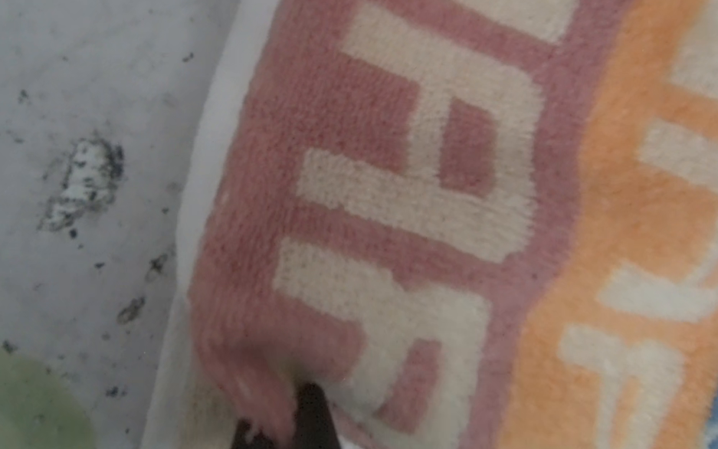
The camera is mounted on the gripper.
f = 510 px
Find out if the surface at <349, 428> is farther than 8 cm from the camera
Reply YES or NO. YES.
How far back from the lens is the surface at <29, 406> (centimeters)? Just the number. 9.4
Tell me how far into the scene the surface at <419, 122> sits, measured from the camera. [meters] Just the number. 0.096
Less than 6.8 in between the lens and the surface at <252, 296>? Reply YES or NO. YES.
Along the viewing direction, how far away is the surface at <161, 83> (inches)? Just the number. 3.3
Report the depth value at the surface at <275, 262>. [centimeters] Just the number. 9.4
